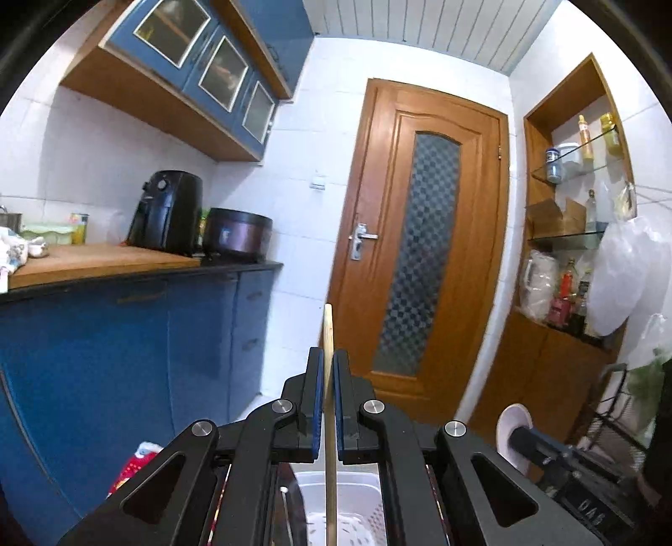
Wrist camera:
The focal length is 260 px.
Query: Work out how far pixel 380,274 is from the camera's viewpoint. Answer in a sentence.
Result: Relative to the camera, pixel 380,274 sits at a depth of 124.5 centimeters.
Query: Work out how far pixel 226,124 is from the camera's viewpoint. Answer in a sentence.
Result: Relative to the camera, pixel 226,124 sits at a depth of 85.4 centimeters.
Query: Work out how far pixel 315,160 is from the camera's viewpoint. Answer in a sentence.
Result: Relative to the camera, pixel 315,160 sits at a depth of 124.7 centimeters.
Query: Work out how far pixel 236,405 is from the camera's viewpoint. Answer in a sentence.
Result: Relative to the camera, pixel 236,405 sits at a depth of 110.1 centimeters.
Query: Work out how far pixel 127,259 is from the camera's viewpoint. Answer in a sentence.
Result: Relative to the camera, pixel 127,259 sits at a depth of 43.7 centimeters.
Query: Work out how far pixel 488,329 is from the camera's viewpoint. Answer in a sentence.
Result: Relative to the camera, pixel 488,329 sits at a depth of 119.9 centimeters.
